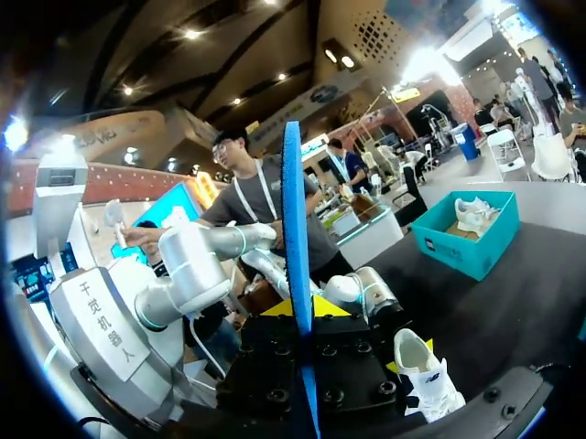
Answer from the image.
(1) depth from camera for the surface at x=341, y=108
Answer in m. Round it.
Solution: 6.0 m
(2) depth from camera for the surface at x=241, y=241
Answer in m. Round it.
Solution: 0.6 m
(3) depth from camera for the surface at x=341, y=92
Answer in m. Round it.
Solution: 5.4 m
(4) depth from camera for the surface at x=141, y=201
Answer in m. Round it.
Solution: 2.5 m
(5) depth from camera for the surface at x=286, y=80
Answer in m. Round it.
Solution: 5.2 m
